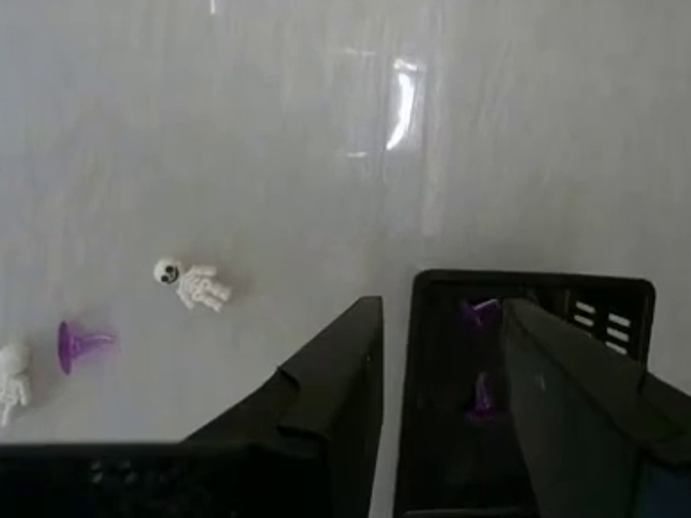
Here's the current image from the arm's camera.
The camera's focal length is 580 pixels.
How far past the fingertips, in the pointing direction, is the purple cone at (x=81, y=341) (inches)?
The fingertips would draw even with the purple cone at (x=81, y=341) after a forward move of 5.2 inches.
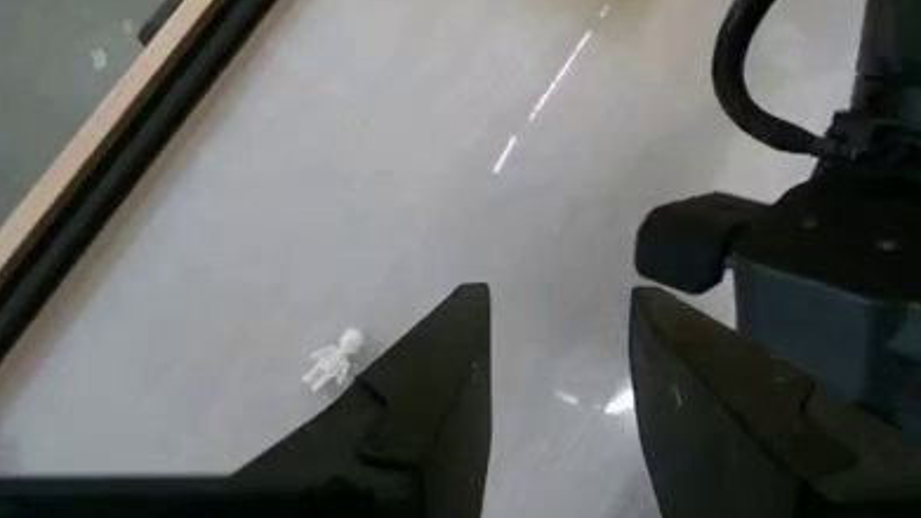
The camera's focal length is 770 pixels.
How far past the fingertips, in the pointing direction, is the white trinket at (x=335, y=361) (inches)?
The fingertips would draw even with the white trinket at (x=335, y=361) after a forward move of 8.8 inches.
